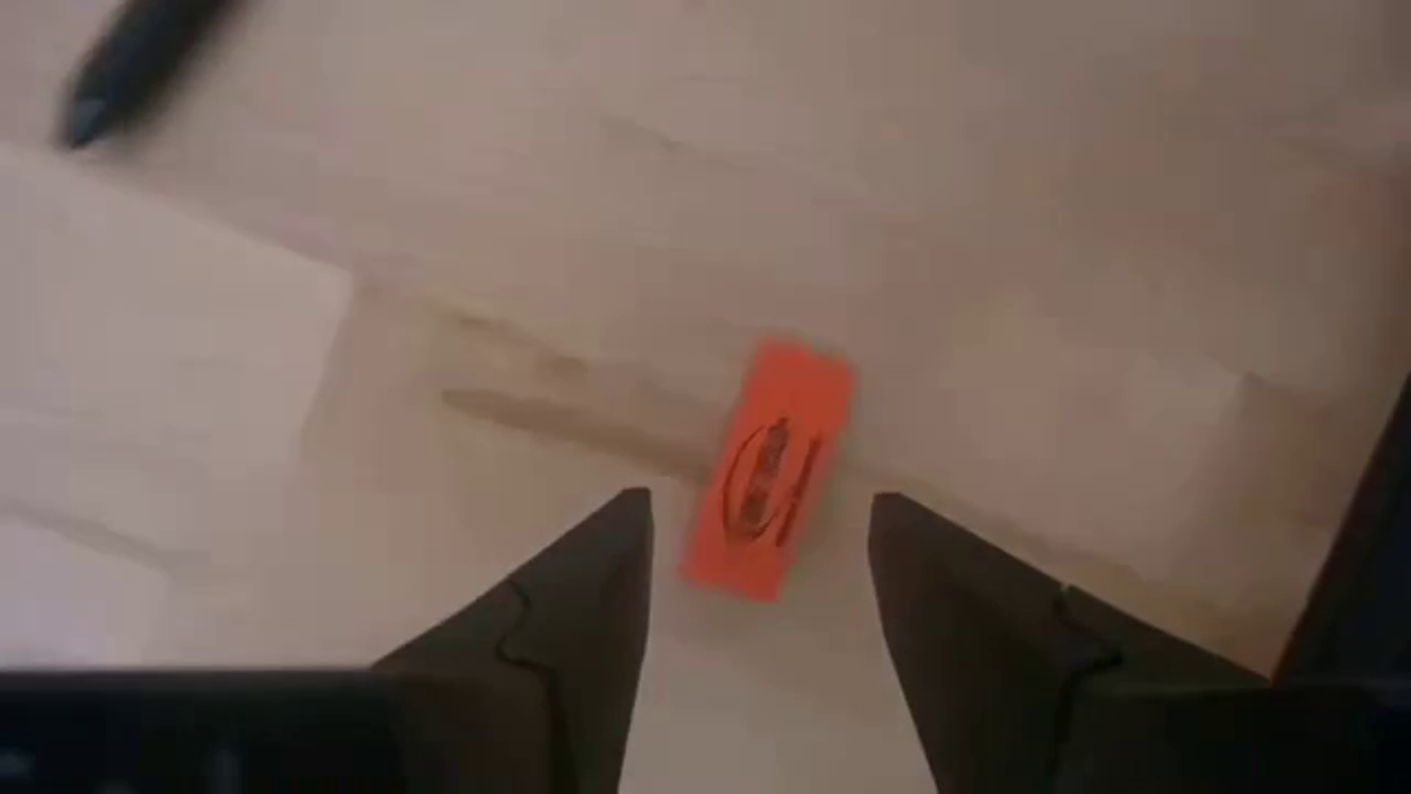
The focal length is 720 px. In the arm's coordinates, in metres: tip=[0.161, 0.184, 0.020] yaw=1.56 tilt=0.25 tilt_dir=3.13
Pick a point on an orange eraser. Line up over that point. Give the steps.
Orange eraser: pixel (768, 466)
Going straight down, the gripper lands at: (754, 465)
Error right in the image ≈ 0.003 m
Error up in the image ≈ 0.000 m
Image right, in the arm's axes = (cos(yaw), sin(yaw)) = (cos(1.56), sin(1.56)) = (0.011, 1.000)
Image up, in the arm's axes = (-sin(yaw), cos(yaw)) = (-1.000, 0.011)
Move = error right · image right + error up · image up = 0.003 · (0.011, 1.000) + 0.000 · (-1.000, 0.011) = (0.000, 0.003) m
Target = tip + move = (0.161, 0.184) + (0.000, 0.003) = (0.161, 0.187) m
Distance to move = √(0.000² + 0.003²) = 0.003 m
Lined up already (within 0.02 m)? 0.003 < 0.02, so yes
